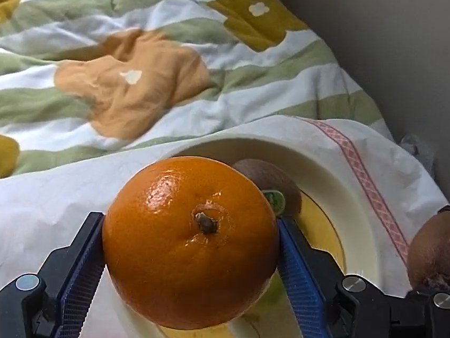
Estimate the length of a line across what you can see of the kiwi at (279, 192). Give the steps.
Actual size ≈ 5.4 cm
Edges: (249, 158), (298, 213)
Apparent size = √((298 - 249)² + (213 - 158)²) = 74 px
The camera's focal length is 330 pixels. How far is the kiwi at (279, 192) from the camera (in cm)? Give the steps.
Distance from the camera = focal length · actual size / apparent size = 330 · 5.4 / 74 = 24.1 cm
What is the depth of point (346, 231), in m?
0.237
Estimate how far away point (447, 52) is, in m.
0.567
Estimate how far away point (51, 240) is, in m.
0.219
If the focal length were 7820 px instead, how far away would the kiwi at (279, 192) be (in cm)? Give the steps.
Distance from the camera = focal length · actual size / apparent size = 7820 · 5.4 / 74 = 570.6 cm
